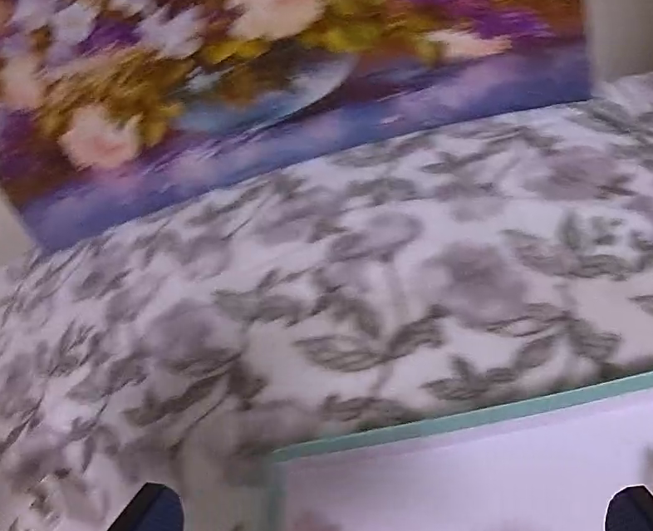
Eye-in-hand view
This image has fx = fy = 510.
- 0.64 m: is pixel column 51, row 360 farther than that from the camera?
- No
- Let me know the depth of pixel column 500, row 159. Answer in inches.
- 14.9 in
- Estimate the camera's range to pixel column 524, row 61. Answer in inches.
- 14.9 in
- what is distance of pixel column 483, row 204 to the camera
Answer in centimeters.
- 34.7 cm
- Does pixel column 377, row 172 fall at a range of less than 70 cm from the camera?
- Yes
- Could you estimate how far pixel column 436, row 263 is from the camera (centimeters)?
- 33.3 cm
